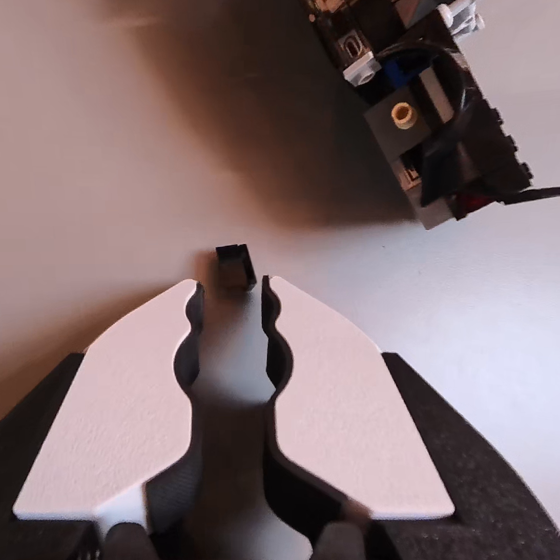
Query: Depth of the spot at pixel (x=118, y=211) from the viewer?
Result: About 15.0 cm.
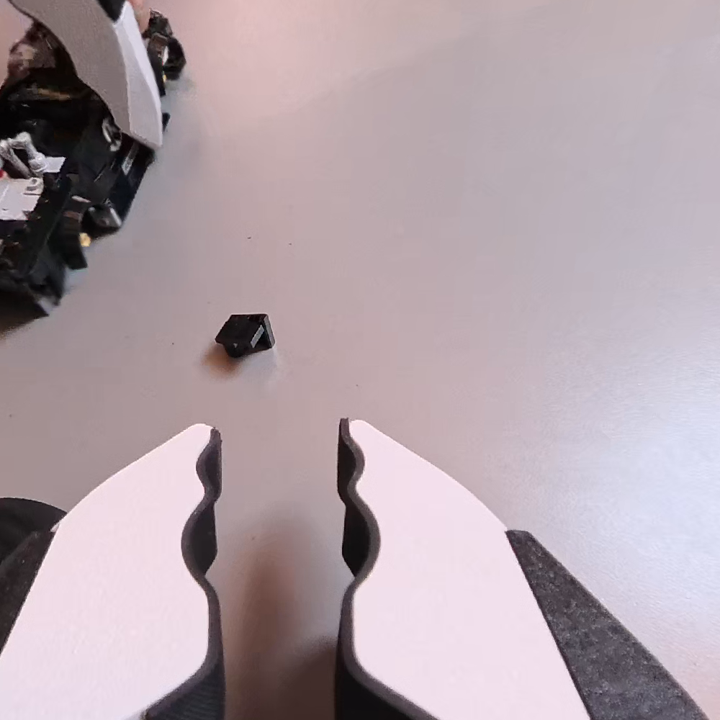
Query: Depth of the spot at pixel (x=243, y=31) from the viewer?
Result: About 31.8 cm.
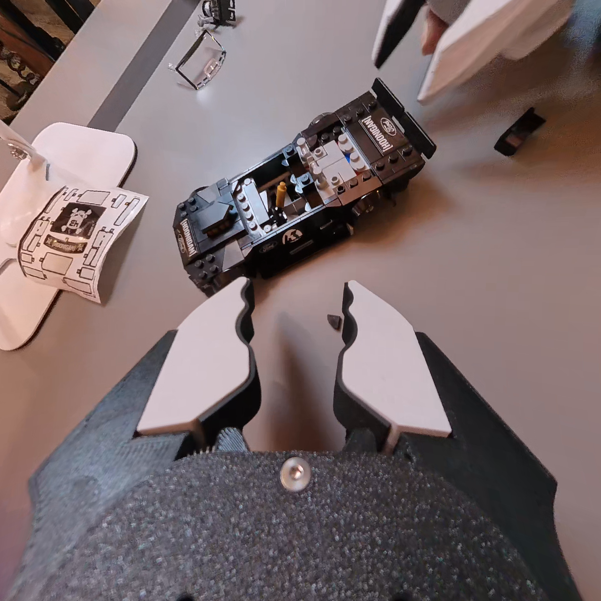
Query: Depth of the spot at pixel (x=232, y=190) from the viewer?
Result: About 16.5 cm.
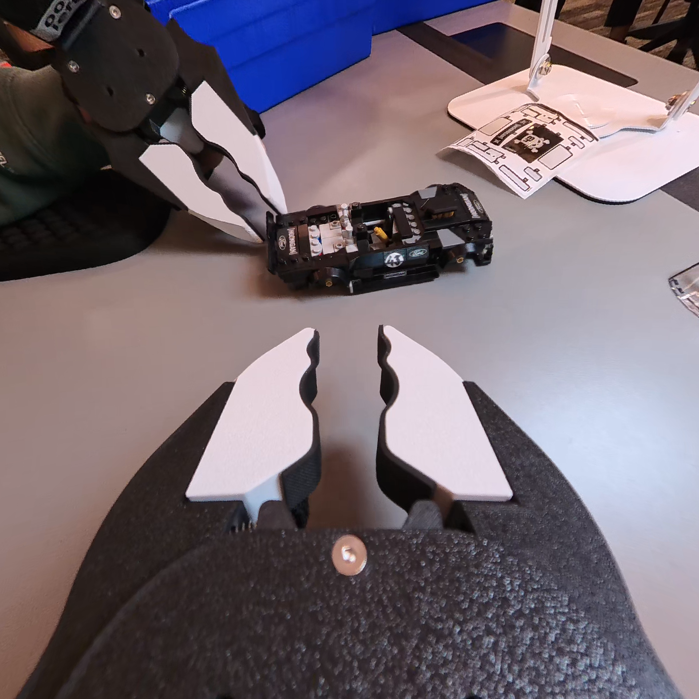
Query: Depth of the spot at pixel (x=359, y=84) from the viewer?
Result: About 38.8 cm.
